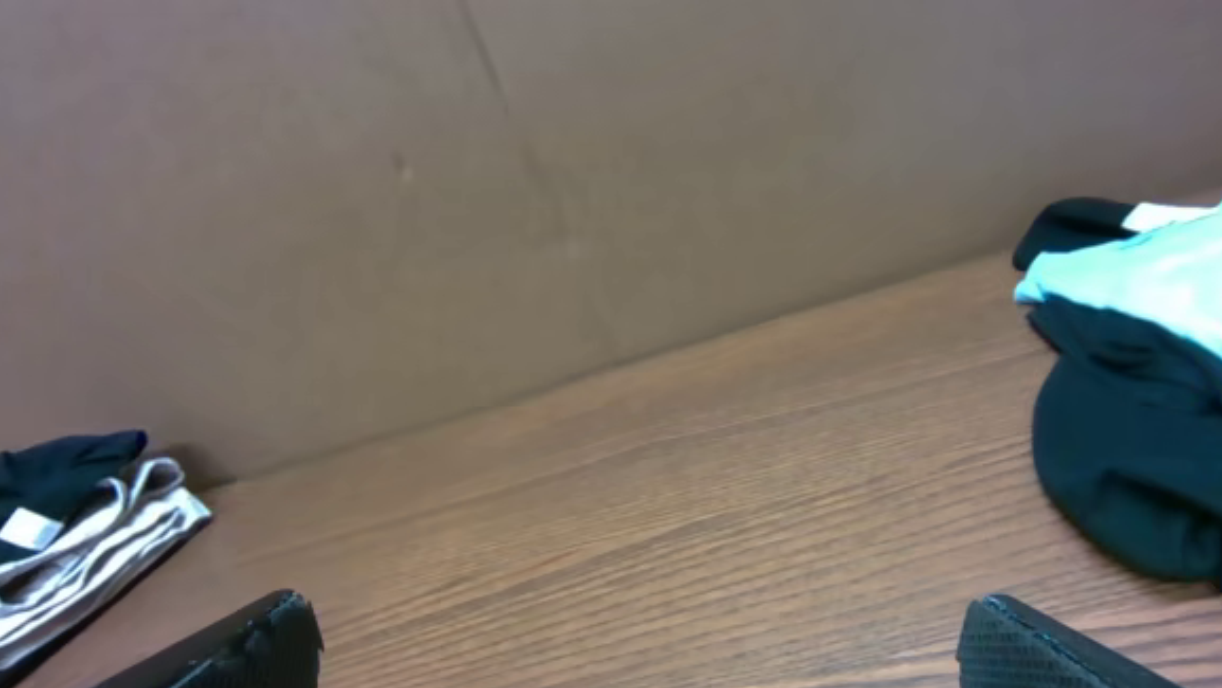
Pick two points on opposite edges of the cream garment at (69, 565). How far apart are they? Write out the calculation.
True span ~ 6.3 cm
Endpoints: (53, 544), (99, 604)
Apparent span = sqrt((99 - 53)**2 + (604 - 544)**2) = 76 px
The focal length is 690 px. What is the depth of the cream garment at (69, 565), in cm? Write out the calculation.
Depth = focal length * true span / apparent span = 690 * 6.3 / 76 = 57.2 cm
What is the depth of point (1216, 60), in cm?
50.9
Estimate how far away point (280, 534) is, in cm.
59.8
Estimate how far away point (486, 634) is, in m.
0.389
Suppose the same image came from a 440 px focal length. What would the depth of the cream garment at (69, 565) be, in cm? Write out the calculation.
Depth = focal length * true span / apparent span = 440 * 6.3 / 76 = 36.5 cm
